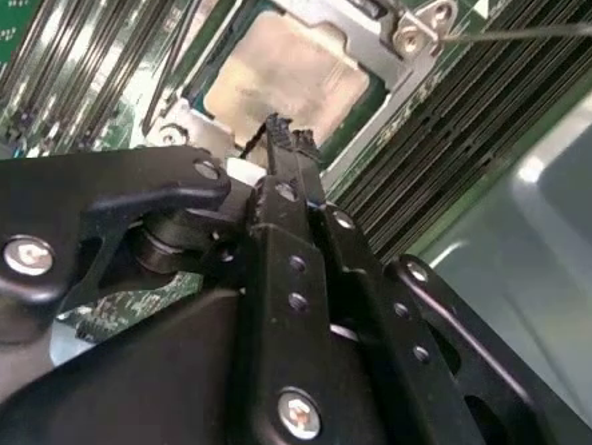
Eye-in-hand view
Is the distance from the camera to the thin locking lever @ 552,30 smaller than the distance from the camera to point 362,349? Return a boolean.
False

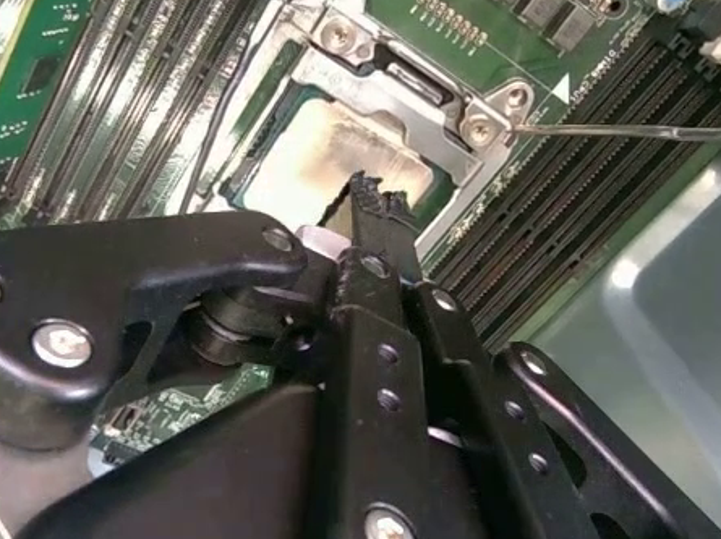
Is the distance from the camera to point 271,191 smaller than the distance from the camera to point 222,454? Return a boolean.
False

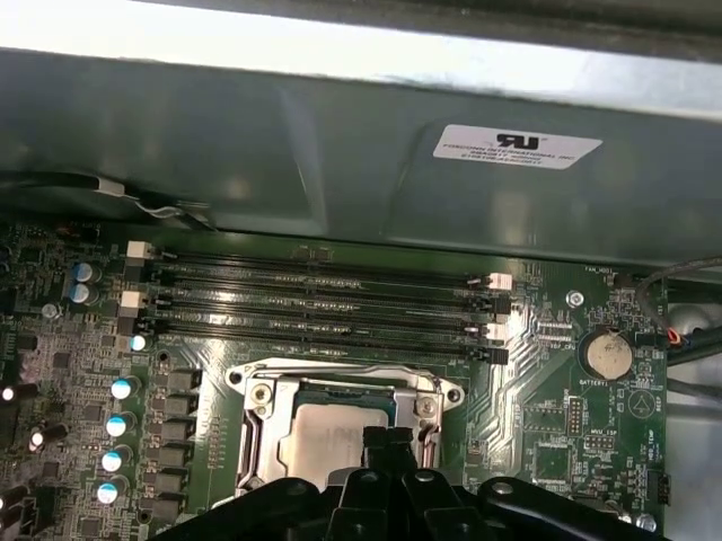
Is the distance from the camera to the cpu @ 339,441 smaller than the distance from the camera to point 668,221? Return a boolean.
False

